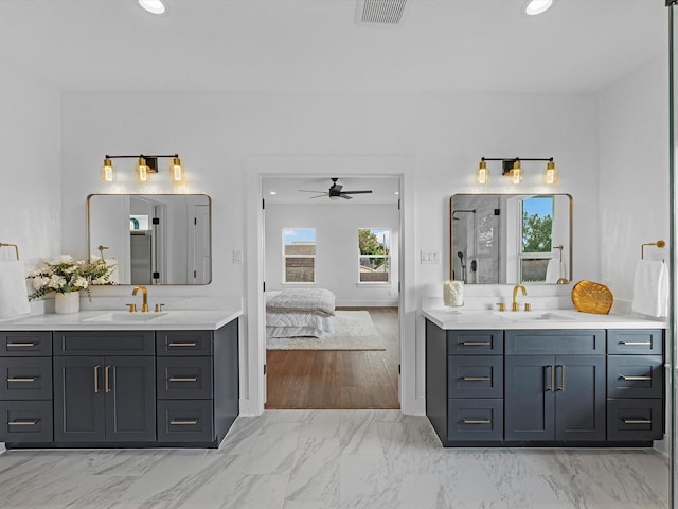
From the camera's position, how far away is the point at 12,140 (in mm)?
3039

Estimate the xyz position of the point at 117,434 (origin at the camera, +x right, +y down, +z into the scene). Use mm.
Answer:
(-1419, 1148, 2848)

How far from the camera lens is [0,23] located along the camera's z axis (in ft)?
8.08

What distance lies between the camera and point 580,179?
355cm

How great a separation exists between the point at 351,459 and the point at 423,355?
109 centimetres

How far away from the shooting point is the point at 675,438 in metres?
1.16

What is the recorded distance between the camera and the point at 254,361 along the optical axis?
11.6 feet

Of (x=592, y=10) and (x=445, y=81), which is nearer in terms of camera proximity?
(x=592, y=10)

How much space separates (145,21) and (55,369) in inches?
85.7

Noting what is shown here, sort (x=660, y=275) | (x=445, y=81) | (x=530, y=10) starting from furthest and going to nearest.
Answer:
(x=445, y=81) → (x=660, y=275) → (x=530, y=10)

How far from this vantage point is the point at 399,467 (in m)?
2.70

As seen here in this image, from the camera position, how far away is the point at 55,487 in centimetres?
248

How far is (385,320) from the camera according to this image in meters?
8.02

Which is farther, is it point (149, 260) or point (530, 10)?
point (149, 260)

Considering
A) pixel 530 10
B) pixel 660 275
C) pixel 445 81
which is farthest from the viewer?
pixel 445 81

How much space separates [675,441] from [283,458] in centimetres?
222

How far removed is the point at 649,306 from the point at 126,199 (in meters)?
3.81

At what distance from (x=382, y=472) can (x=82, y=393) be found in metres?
1.95

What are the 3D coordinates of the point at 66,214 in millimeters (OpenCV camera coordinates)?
(-2146, -313, 3504)

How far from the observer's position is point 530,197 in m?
3.54

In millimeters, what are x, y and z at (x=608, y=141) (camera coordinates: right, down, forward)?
(2073, -867, 3424)

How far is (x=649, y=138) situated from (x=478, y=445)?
235 centimetres

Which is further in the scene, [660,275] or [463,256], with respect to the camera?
[463,256]
